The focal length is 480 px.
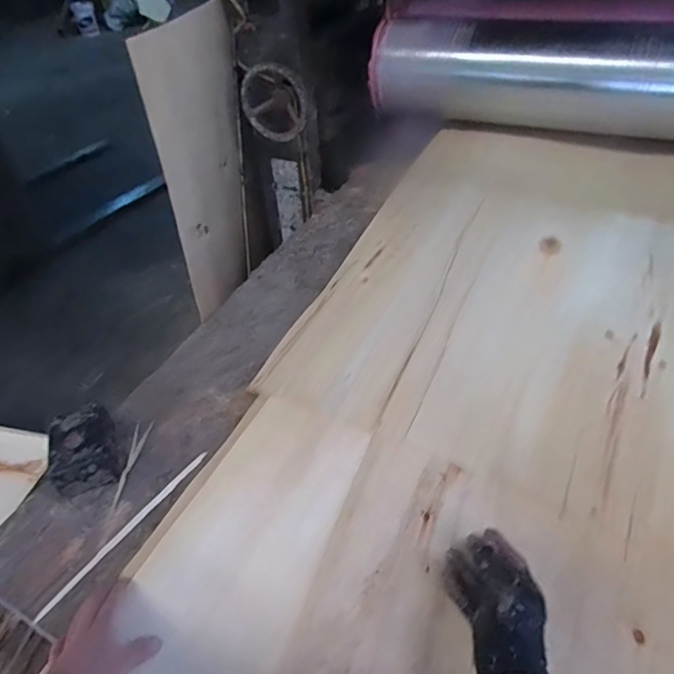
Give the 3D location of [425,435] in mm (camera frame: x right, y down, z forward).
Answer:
(118, 131, 641)

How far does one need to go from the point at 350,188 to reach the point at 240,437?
0.818 metres

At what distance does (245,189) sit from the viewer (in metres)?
1.361

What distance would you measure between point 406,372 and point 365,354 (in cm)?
7.2

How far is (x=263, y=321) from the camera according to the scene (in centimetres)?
88.3

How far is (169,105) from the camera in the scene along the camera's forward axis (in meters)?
1.002

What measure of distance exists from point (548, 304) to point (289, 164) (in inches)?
29.22

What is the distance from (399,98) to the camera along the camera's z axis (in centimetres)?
125.1

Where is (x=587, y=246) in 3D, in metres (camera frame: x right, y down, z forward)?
(0.469, -0.169, 0.898)

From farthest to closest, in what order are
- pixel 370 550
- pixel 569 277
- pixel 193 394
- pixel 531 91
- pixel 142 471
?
pixel 531 91, pixel 569 277, pixel 193 394, pixel 142 471, pixel 370 550

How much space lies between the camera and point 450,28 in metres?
1.086

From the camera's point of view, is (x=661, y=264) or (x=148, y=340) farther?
(x=148, y=340)

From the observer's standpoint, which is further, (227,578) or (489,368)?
(489,368)

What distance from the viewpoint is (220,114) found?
1146mm

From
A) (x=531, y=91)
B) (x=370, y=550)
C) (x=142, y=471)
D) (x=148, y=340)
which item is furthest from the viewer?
(x=148, y=340)

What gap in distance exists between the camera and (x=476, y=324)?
0.768 meters

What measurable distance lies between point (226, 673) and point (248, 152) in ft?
3.774

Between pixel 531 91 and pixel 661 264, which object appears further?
pixel 531 91

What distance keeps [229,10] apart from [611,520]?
1.164 meters

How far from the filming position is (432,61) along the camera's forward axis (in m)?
1.139

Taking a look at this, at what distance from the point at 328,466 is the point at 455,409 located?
0.192m

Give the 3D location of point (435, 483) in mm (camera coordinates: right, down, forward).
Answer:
(124, 184, 602)

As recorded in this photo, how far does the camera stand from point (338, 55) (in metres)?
1.282
